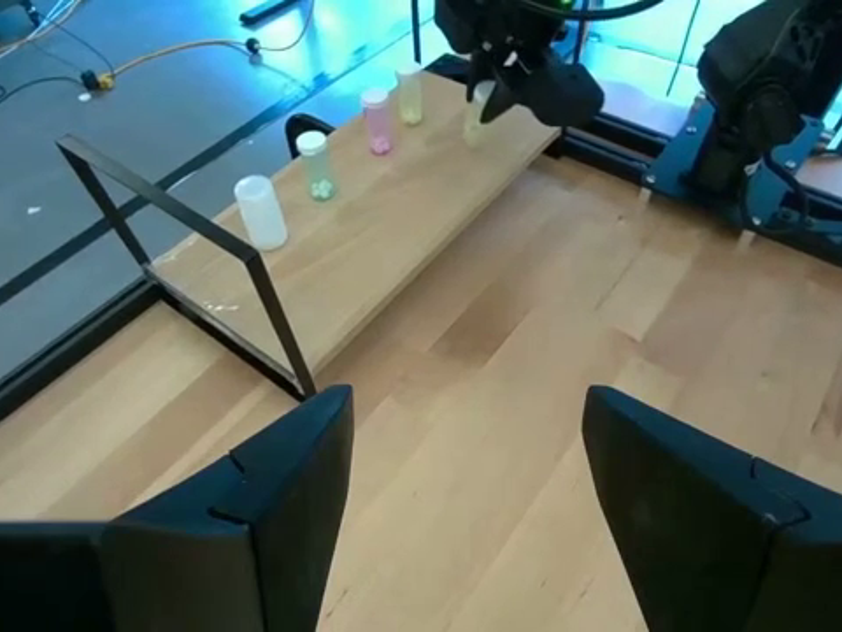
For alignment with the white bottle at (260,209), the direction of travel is left.
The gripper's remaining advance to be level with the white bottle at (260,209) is 384 mm.
